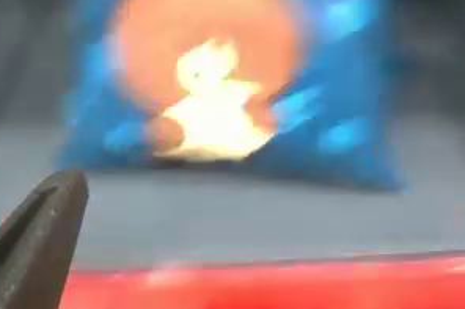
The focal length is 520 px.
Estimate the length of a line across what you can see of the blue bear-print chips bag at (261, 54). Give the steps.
Actual size ≈ 15.4 cm
Edges: (80, 54), (387, 54)
Size in pixels = 387 - 80 = 307 px
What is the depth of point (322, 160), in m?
0.281
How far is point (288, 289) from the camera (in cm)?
27.6
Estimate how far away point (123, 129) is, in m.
0.270
